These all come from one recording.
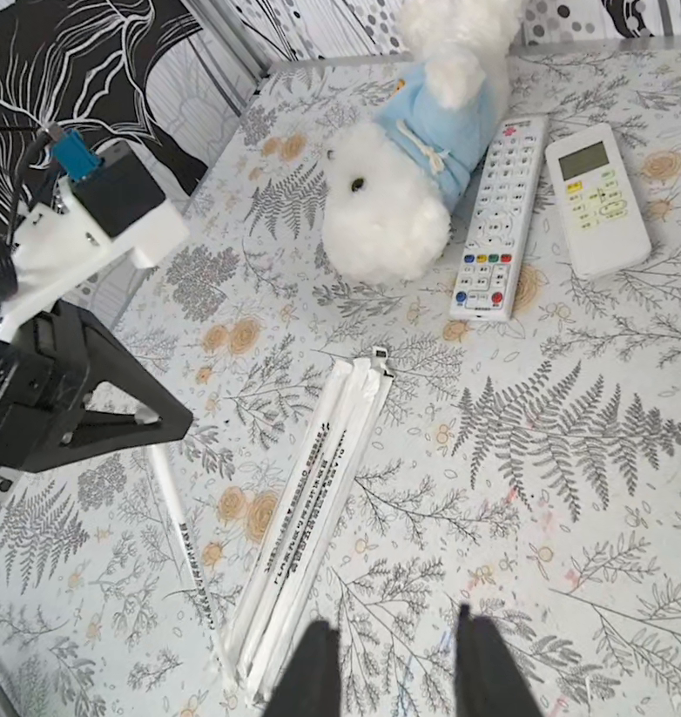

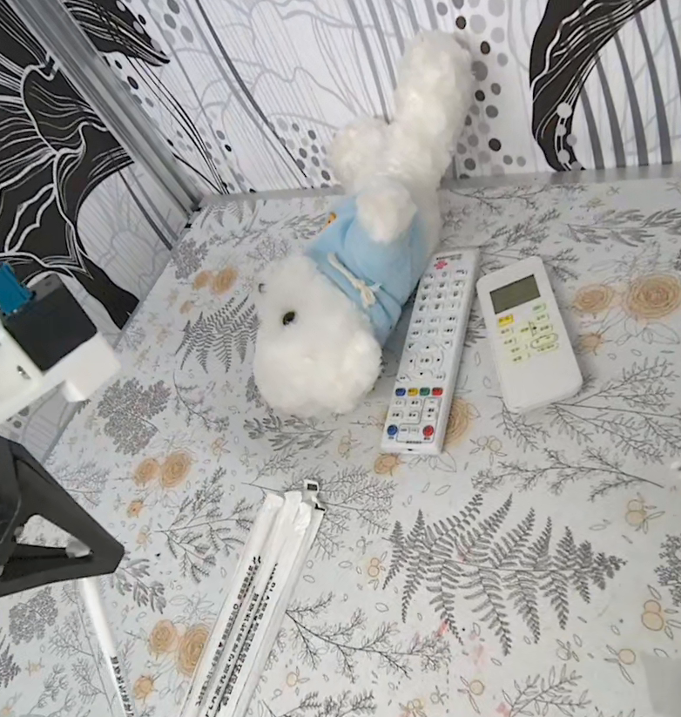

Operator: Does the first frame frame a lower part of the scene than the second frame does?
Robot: yes
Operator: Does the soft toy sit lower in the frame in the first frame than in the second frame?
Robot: no
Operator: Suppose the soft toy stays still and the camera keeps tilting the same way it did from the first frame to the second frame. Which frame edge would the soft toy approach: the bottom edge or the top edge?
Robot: the bottom edge
